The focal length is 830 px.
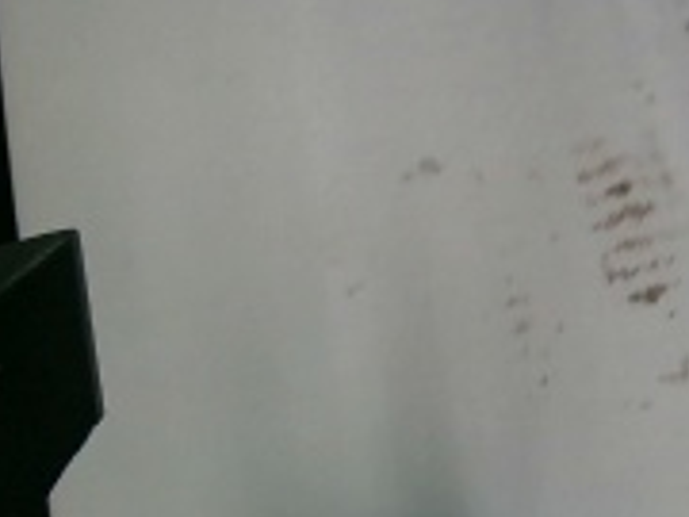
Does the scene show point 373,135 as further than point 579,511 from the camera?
Yes

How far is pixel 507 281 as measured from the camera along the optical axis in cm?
32.9

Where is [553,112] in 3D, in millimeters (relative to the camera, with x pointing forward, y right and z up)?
(344, 89, 62)

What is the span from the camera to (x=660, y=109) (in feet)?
1.130

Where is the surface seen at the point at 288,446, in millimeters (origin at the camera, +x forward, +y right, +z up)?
(316, -19, -69)

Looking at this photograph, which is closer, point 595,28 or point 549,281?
point 549,281

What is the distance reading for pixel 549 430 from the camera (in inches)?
12.47

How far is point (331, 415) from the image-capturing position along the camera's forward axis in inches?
12.52

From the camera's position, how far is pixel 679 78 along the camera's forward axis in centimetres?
34.8

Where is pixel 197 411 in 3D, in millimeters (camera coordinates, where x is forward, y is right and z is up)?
(318, -53, -56)

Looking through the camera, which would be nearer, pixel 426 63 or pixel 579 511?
pixel 579 511

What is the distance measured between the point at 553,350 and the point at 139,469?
16.1 centimetres

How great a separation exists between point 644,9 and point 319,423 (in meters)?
0.226

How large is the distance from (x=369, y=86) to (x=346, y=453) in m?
0.148

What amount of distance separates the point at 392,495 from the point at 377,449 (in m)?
0.017

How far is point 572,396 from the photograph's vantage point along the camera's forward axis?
1.048 feet

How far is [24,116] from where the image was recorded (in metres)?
0.342

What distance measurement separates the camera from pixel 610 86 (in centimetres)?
34.6

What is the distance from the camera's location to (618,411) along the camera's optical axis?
318mm

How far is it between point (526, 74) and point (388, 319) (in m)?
0.121

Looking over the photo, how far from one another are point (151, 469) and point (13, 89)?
16.1 cm
